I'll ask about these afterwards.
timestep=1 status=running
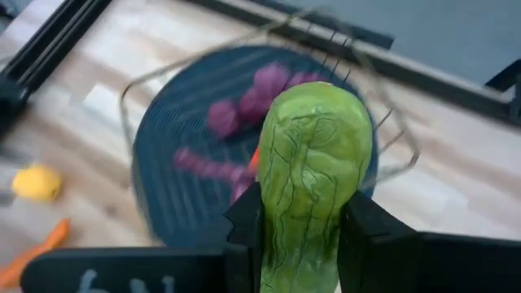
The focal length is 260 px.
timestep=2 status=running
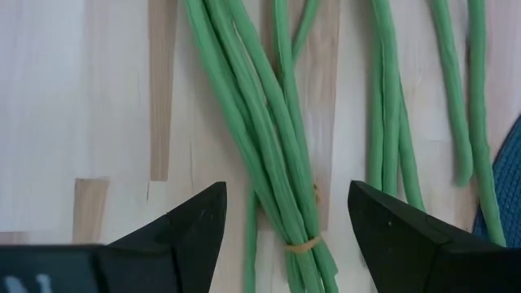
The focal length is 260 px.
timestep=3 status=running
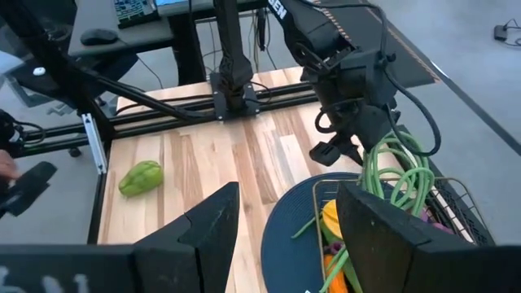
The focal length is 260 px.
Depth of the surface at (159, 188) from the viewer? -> about 25.2 in
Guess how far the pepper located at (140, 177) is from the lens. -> about 24.0 in
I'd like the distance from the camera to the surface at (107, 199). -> about 24.7 in
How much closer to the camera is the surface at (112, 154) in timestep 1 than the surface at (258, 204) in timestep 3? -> 6.5 in
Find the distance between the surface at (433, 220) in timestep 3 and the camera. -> about 22.4 in
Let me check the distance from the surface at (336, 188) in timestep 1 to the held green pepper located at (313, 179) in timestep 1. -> about 0.3 in
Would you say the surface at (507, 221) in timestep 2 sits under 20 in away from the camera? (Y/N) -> Y
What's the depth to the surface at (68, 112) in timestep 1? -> about 18.9 in
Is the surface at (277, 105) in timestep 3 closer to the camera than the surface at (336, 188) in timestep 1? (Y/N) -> N
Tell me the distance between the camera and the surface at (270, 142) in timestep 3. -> about 28.2 in
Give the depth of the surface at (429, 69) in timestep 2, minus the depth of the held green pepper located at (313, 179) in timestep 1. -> 3.2 in
